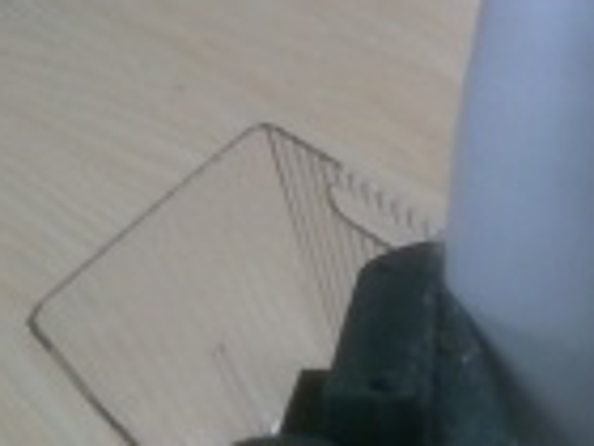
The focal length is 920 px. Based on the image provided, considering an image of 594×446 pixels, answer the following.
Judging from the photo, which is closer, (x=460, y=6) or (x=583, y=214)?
(x=583, y=214)

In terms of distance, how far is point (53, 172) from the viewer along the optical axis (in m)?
0.494

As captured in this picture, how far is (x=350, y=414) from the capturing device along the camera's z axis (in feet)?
0.241

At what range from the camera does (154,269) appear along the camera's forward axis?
287 mm

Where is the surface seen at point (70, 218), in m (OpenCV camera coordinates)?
(-0.105, -0.002, 0.465)

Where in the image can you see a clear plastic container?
(205, 273)

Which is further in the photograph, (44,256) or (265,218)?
(44,256)

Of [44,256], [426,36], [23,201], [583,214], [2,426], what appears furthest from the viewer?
[426,36]

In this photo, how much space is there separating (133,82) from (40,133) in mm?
57

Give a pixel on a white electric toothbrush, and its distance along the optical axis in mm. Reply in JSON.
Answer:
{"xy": [566, 235], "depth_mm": 82}

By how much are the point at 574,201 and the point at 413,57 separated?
434 millimetres

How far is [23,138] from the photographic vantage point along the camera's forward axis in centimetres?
52.3

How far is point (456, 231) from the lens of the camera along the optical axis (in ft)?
0.296

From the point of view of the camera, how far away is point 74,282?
0.270 metres

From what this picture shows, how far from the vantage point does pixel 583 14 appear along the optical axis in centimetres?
7.8

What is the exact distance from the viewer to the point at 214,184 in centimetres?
28.7

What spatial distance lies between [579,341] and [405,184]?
35.1 cm

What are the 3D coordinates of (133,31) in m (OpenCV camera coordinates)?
(-0.094, -0.113, 0.578)

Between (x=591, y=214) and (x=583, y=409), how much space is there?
0.019m
